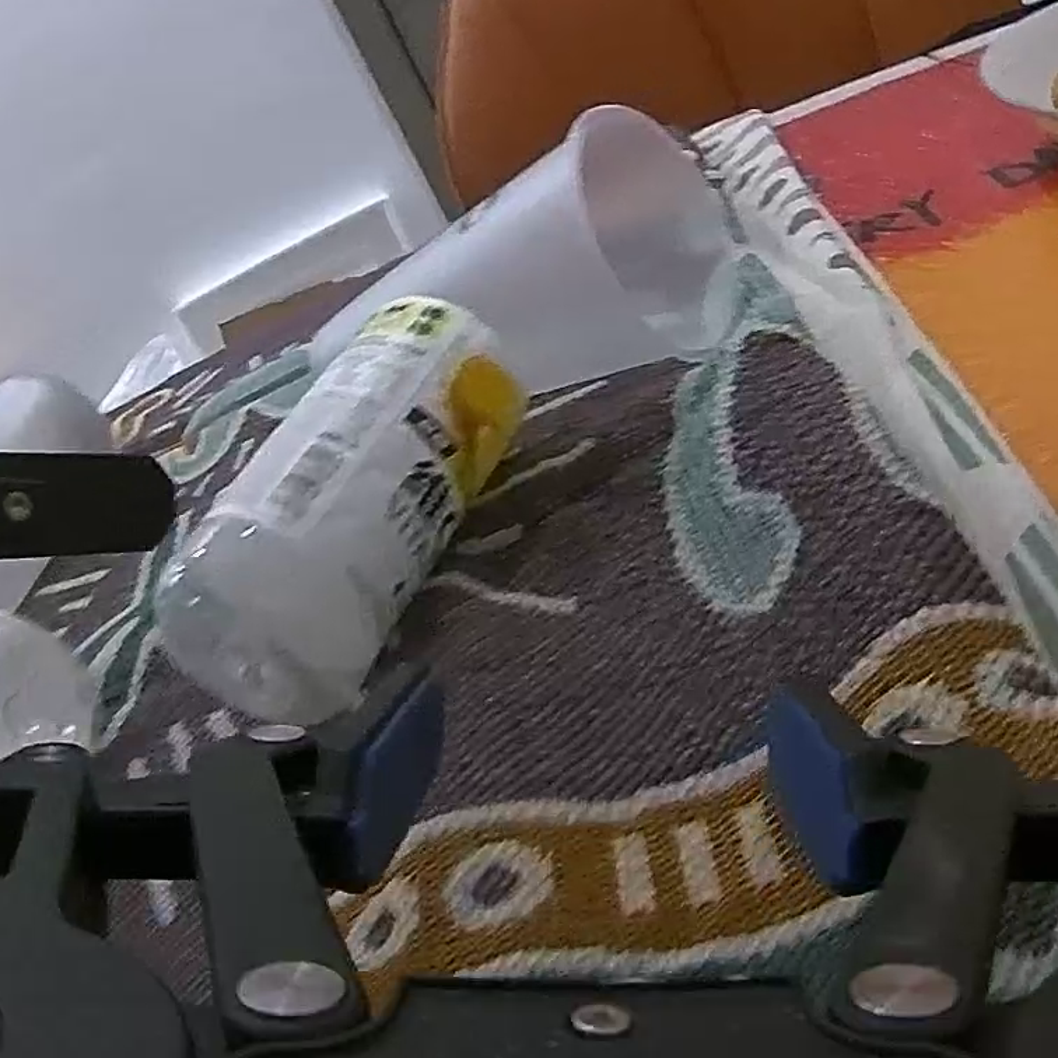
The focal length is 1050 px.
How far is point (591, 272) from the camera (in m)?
0.307
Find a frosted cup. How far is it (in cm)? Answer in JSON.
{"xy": [589, 263], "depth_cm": 30.5}
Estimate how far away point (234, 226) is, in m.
1.774
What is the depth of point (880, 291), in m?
0.335
